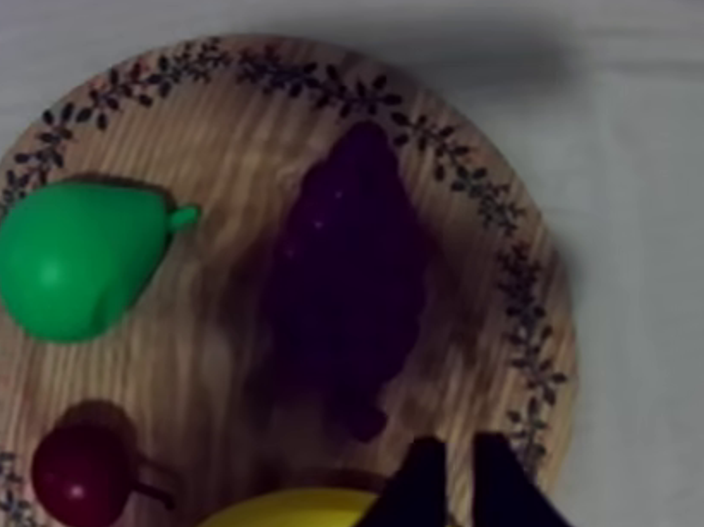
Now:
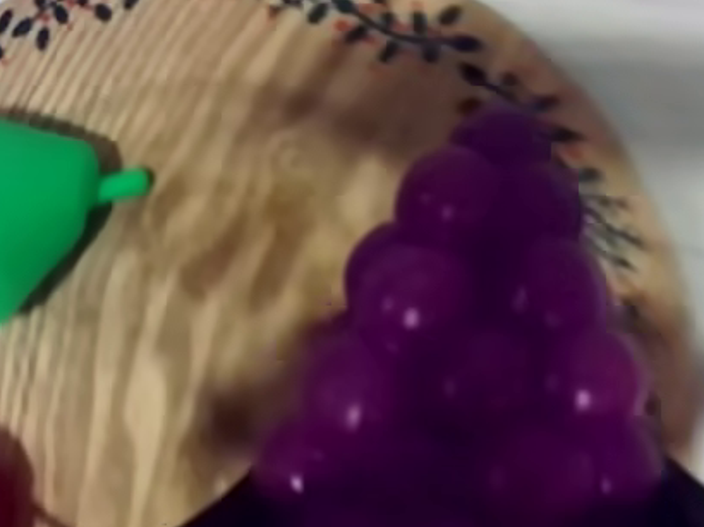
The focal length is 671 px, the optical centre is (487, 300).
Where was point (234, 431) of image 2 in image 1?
[278, 368]
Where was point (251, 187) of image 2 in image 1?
[270, 208]
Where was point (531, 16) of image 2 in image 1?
[432, 73]
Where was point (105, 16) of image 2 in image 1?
[147, 102]
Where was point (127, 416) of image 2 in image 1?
[203, 372]
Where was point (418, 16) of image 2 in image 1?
[360, 85]
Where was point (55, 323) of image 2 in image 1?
[142, 318]
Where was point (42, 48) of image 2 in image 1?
[102, 129]
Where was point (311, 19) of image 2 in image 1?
[292, 94]
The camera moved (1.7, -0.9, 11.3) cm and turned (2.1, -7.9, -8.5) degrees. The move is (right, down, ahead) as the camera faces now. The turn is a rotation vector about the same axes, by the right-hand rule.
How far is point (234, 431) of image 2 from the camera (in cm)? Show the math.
Match in image 1: (278, 368)
Lens distortion: too large to triangulate
Depth ≈ 18.4 cm
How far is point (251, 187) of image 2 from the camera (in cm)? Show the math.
Match in image 1: (270, 208)
Lens distortion: too large to triangulate
Depth ≈ 18.0 cm
